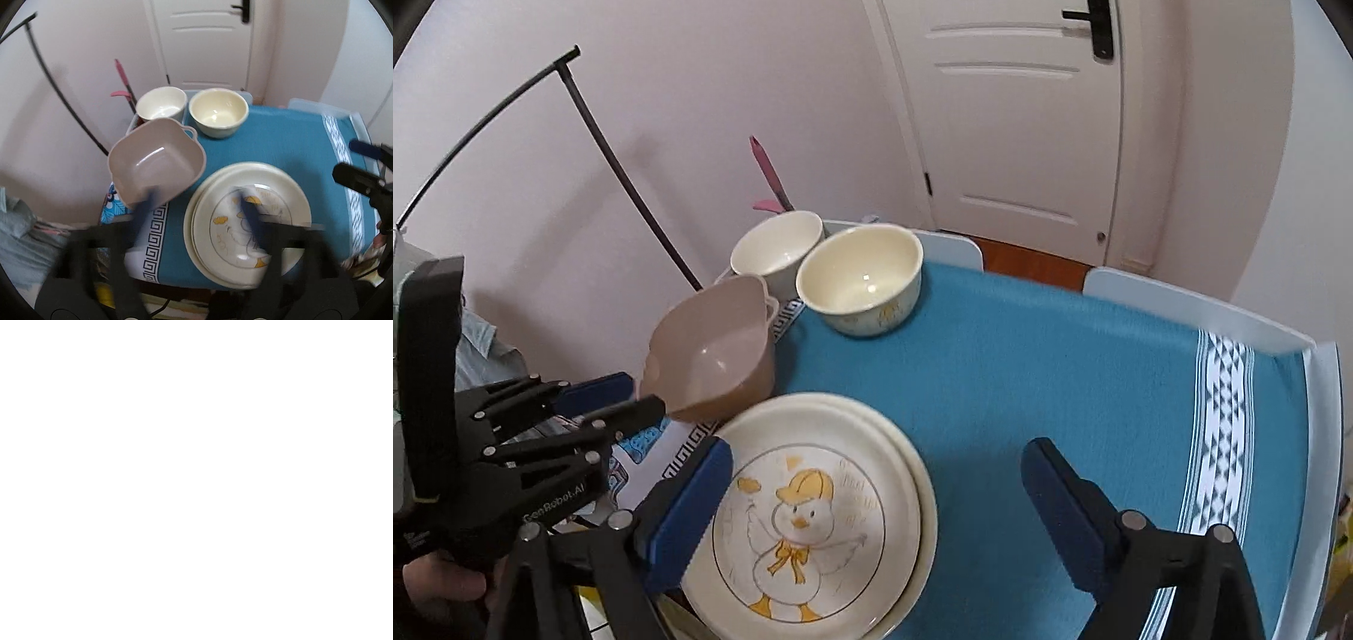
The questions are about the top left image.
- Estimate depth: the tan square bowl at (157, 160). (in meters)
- 0.288m.
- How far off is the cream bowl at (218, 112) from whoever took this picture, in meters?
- 0.316m.
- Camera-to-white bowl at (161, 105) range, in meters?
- 0.344m.
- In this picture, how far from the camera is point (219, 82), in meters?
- 1.083m.
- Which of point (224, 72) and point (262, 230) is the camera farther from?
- Point (224, 72).
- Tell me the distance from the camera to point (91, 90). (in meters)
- 0.518m.
